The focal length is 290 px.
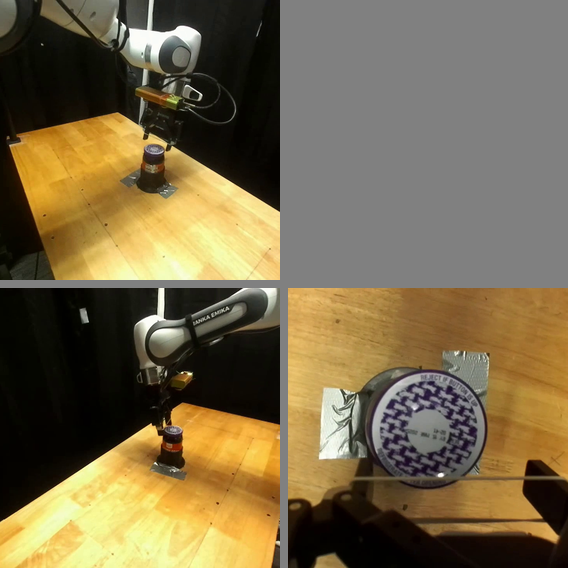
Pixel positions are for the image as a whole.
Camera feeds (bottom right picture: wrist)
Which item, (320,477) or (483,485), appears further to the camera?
(483,485)

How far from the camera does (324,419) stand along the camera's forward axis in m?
0.270

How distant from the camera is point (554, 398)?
12.28 inches

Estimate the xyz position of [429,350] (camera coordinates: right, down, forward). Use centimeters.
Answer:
(0.0, -7.7, 28.5)

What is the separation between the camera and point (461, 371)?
0.959ft

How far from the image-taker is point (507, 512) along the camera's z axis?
31.4 centimetres

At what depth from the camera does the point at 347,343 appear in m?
0.270

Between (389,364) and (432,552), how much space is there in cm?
22.6

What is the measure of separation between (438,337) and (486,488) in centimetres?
16.2

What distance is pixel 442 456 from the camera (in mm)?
166

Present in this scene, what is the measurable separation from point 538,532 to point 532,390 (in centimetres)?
15.3

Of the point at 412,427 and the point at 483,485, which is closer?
the point at 412,427

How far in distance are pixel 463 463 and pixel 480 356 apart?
16.0 cm

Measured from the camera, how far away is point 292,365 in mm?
262

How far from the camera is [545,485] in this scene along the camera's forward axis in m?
0.145

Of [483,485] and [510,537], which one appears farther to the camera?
[483,485]

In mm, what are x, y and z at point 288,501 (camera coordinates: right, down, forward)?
(-53, 28, 103)
